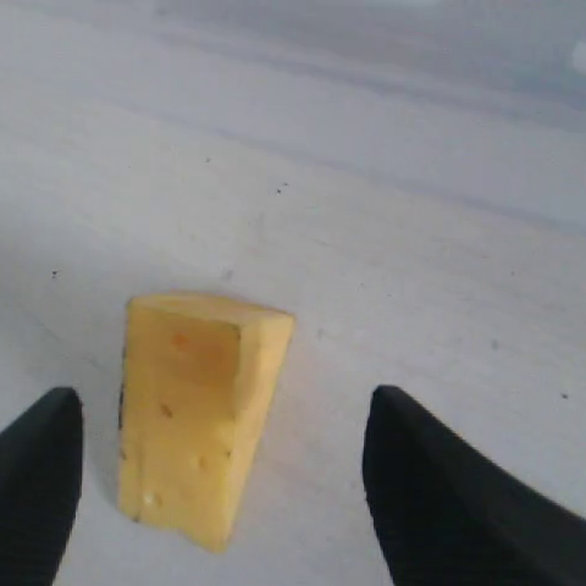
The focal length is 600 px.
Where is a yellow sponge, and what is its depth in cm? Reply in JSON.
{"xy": [198, 415], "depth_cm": 15.2}
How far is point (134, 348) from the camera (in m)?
0.15
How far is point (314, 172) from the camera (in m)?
0.20
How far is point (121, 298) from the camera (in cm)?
20.8
